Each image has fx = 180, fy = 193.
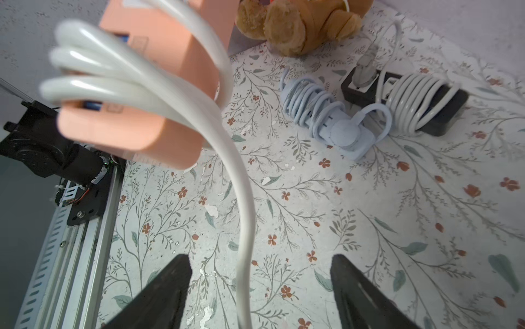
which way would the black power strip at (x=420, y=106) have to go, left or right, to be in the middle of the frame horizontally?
left

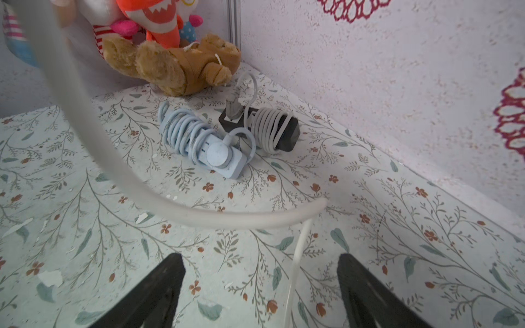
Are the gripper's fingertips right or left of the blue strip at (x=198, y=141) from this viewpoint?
right

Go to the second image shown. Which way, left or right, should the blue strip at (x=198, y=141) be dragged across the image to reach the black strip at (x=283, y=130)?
right

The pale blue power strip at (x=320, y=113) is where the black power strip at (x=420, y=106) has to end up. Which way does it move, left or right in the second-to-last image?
left

